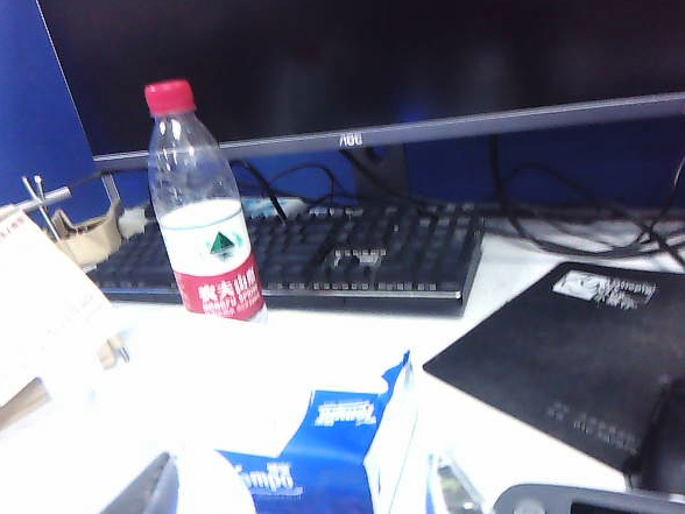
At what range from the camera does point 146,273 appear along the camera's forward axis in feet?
1.866

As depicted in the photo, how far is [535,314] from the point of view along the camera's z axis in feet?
1.420

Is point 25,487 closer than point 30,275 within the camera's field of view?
Yes

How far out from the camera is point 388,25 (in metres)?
0.453

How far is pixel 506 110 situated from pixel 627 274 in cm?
17.6

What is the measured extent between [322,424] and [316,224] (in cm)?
31.9

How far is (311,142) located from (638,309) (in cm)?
32.2

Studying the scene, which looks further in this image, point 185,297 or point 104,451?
point 185,297

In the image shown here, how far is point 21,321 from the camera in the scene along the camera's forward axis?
43.3 centimetres

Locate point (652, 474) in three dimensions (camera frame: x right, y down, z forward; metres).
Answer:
(0.153, 0.108, 0.261)

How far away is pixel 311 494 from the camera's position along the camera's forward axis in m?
0.271

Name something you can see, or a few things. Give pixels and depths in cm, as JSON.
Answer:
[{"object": "box", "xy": [333, 439], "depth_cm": 26.7}]

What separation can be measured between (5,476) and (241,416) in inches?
8.15

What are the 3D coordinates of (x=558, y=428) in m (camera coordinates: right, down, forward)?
(0.131, 0.104, 0.322)

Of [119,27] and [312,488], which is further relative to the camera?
[119,27]

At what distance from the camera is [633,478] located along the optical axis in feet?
0.925

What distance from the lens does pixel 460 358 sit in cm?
39.9

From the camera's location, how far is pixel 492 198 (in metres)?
0.621
